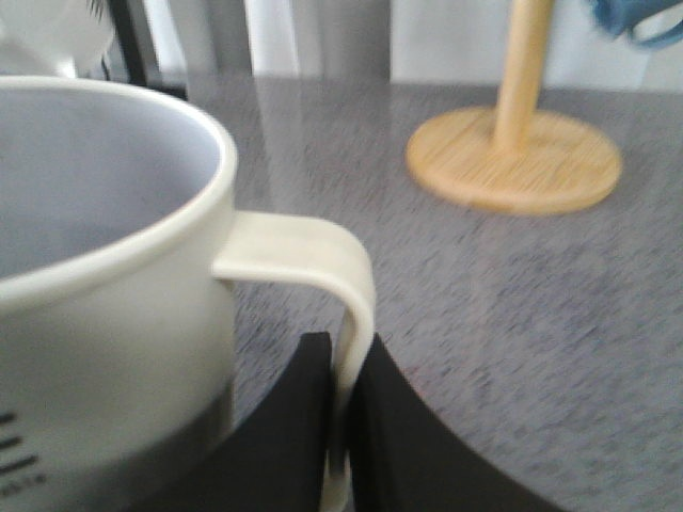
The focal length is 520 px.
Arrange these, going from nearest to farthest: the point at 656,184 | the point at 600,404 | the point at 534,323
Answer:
1. the point at 600,404
2. the point at 534,323
3. the point at 656,184

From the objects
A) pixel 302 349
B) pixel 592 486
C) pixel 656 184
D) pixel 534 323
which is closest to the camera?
pixel 302 349

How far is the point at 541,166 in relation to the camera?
32.3cm

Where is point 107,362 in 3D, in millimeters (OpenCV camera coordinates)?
(-34, 17, 78)

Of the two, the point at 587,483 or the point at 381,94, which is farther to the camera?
the point at 381,94

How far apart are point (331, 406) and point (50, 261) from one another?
9.0 cm

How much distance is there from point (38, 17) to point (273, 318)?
222mm

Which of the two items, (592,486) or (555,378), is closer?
(592,486)

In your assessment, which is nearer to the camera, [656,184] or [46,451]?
[46,451]

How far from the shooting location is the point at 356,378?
94 mm

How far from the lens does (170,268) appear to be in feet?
0.260

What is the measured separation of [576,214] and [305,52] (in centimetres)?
30.9

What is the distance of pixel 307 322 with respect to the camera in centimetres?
23.6

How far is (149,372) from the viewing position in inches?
3.37

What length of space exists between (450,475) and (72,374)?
0.053 meters

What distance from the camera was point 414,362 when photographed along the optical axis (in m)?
0.215

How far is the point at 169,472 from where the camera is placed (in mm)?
104

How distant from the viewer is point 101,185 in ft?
0.447

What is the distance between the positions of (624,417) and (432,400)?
0.069 m

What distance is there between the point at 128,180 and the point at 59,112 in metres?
0.022

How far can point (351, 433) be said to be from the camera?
101mm

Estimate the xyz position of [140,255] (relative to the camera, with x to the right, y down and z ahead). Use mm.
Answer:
(-28, 2, 74)

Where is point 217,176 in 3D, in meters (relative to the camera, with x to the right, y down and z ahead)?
(-0.021, -0.012, 0.090)
